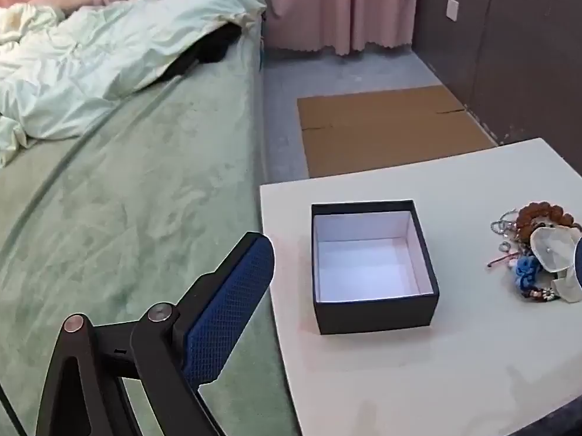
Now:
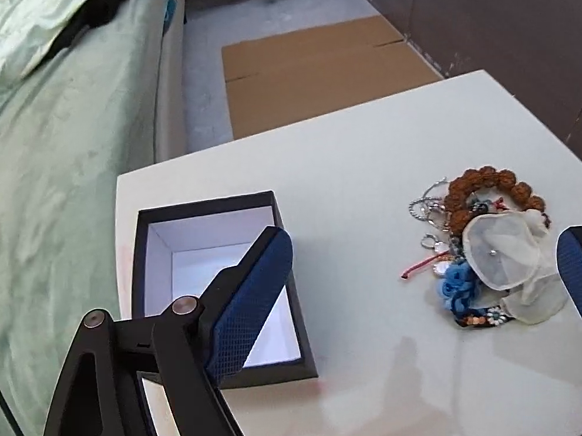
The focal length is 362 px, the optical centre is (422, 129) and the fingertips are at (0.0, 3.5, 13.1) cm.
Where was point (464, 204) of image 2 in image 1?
[530, 223]
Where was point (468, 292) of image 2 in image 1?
[531, 275]
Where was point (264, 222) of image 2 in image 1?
[403, 222]
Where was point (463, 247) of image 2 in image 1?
[530, 245]
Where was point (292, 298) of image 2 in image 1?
[428, 263]
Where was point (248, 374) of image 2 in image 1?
[394, 309]
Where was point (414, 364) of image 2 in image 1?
[493, 322]
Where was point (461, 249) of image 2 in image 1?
[529, 247]
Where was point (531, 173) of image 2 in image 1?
[574, 209]
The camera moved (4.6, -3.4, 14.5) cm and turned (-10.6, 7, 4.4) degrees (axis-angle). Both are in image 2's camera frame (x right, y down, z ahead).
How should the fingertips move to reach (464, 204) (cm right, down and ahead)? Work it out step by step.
In image 1: (530, 223)
Lens distortion: too large to triangulate
Estimated depth ≈ 27.9 cm
Right of the camera = (x - centre x) × depth / focal length = (464 - 422) × 27.9 / 362 = 3.2 cm
Down from the camera = (y - centre y) × depth / focal length = (204 - 129) × 27.9 / 362 = 5.8 cm
Offset = (right, down, depth) - fingertips = (3.2, 5.8, 27.9) - (0.0, 3.5, 13.1) = (3.2, 2.3, 14.8) cm
Between the fingers? no
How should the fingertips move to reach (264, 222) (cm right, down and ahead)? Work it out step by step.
In image 1: (403, 222)
Lens distortion: too large to triangulate
Estimated depth ≈ 23.7 cm
Right of the camera ≈ -11.4 cm
Down from the camera ≈ 6.7 cm
Offset = (right, down, depth) - fingertips = (-11.4, 6.7, 23.7) - (0.0, 3.5, 13.1) = (-11.4, 3.2, 10.6) cm
Between the fingers? no
